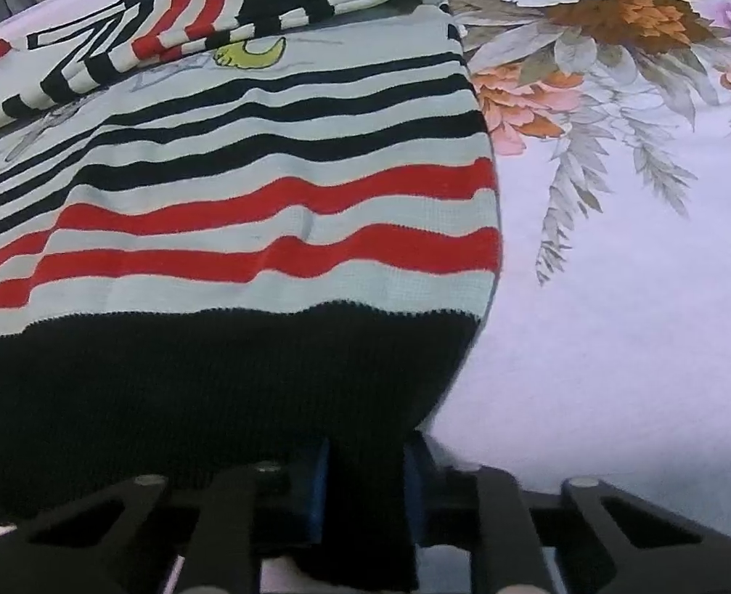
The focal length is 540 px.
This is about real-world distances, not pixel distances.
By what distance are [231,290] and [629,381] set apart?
0.15 m

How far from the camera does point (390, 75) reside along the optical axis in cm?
28.5

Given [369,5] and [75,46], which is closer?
[369,5]

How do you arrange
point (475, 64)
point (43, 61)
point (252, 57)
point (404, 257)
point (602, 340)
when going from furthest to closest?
1. point (43, 61)
2. point (252, 57)
3. point (475, 64)
4. point (404, 257)
5. point (602, 340)

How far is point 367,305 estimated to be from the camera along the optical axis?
0.19 meters

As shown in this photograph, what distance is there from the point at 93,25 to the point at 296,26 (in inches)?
11.60

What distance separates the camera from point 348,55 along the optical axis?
30.8 cm

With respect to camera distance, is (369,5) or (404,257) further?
(369,5)

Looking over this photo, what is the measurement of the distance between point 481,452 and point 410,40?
25.5cm

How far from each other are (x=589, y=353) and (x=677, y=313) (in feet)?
0.13

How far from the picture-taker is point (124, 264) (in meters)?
0.22

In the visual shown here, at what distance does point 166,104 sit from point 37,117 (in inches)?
5.88

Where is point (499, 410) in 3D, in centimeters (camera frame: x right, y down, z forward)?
(4.2, 3.6, 16.4)

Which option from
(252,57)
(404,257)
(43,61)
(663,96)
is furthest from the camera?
(43,61)

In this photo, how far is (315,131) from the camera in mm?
261

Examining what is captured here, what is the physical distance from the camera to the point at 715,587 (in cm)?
5.0

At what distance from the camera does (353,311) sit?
19.1 cm

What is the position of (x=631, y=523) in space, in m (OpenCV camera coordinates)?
(0.043, 0.036, 0.074)

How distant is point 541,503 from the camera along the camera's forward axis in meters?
0.09

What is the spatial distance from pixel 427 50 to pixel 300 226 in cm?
15.5

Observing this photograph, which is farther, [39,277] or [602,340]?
[39,277]

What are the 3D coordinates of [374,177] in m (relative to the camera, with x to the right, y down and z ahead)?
(0.004, -0.052, 0.232)

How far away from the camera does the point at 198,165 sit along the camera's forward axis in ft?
0.85
